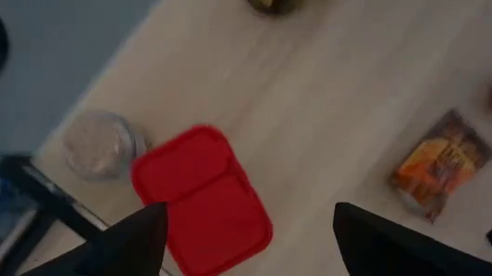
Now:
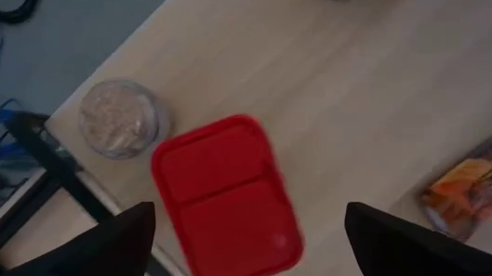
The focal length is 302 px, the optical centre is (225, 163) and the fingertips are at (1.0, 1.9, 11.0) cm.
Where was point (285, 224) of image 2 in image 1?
[252, 211]
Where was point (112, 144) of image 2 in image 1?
[95, 168]
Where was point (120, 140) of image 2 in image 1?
[102, 164]
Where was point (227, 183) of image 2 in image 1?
[198, 182]
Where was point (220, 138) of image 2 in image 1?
[186, 145]
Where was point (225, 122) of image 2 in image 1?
[190, 132]
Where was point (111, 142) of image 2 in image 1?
[95, 166]
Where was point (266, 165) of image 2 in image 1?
[229, 161]
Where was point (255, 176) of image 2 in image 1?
[221, 172]
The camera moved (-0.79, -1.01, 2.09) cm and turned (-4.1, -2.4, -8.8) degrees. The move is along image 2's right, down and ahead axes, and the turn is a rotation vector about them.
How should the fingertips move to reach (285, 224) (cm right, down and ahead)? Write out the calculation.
Same point in image 1: (252, 211)
Lens distortion: small
Corrected for the turn = (252, 211) rotated by (4.1, 2.4, 8.8) degrees = (258, 194)
Disparity in y = 194 - 224 = -30 px
Pixels from centre = 194 - 163 = 31 px
Depth = (focal length × move down - pixels from centre × move ahead) / disparity = (302 × (-1.01) - 31 × 2.09) / (-30) = (-305.02 - 64.79) / (-30) = -369.81 / (-30) = 12.3 cm
Right of the camera = (x - centre x) × depth / focal length = (285 - 225) × 12.3 / 302 = 2.4 cm
Down from the camera = (y - centre y) × depth / focal length = (224 - 163) × 12.3 / 302 = 2.5 cm
From the fingertips = (right, down, depth) - fingertips = (2.4, 2.5, 12.3) - (1.0, 1.9, 11.0) = (1.4, 0.6, 1.3) cm
Between the fingers? maybe
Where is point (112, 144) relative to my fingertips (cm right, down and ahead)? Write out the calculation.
Same point in image 1: (95, 168)
Lens distortion: small
Corrected for the turn = (95, 168) rotated by (4.1, 2.4, 8.8) degrees = (112, 128)
Disparity in y = 128 - 144 = -16 px
Pixels from centre = 128 - 163 = -35 px
Depth = (focal length × move down - pixels from centre × move ahead) / disparity = (302 × (-1.01) - (-35) × 2.09) / (-16) = (-305.02 - (-73.15)) / (-16) = -231.87 / (-16) = 14.5 cm
Right of the camera = (x - centre x) × depth / focal length = (112 - 225) × 14.5 / 302 = -5.4 cm
Down from the camera = (y - centre y) × depth / focal length = (144 - 163) × 14.5 / 302 = -0.9 cm
From the fingertips = (right, down, depth) - fingertips = (-5.4, -0.9, 14.5) - (1.0, 1.9, 11.0) = (-6.4, -2.8, 3.5) cm
Between the fingers? no
